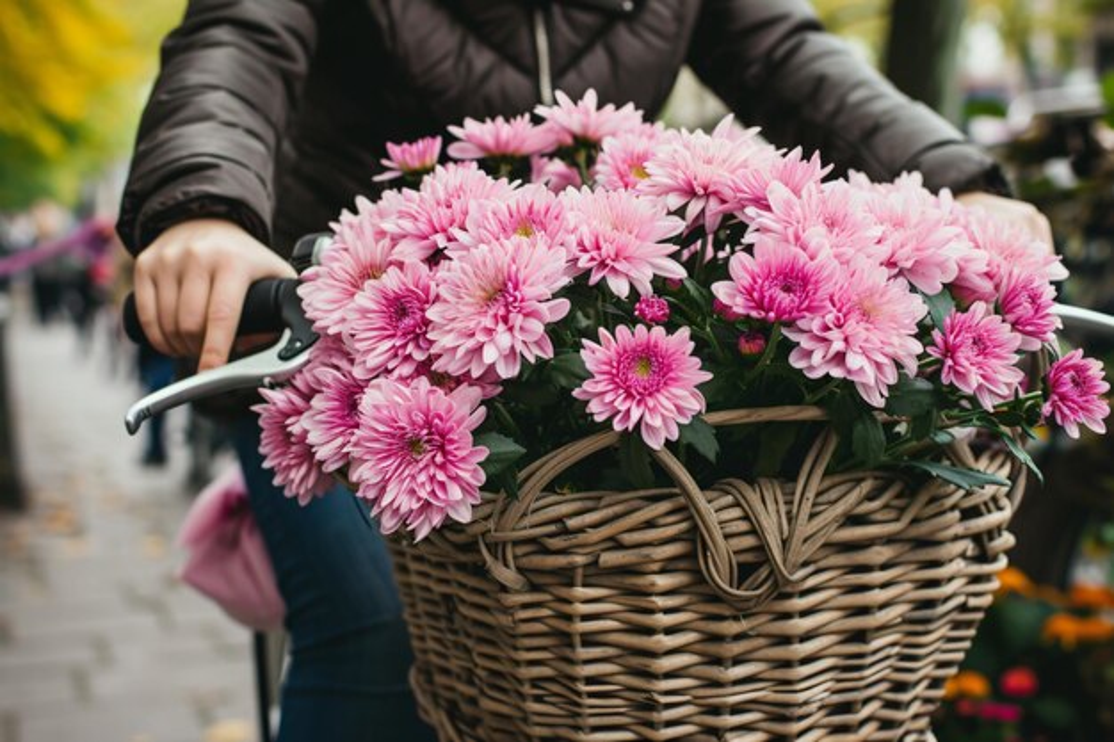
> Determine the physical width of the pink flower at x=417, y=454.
6.6 cm
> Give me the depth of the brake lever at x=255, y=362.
105.1 cm
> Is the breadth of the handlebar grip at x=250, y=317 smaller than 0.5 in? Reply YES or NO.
NO
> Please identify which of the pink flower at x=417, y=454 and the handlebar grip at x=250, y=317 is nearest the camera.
the pink flower
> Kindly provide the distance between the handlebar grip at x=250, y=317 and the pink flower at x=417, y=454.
19.3 cm
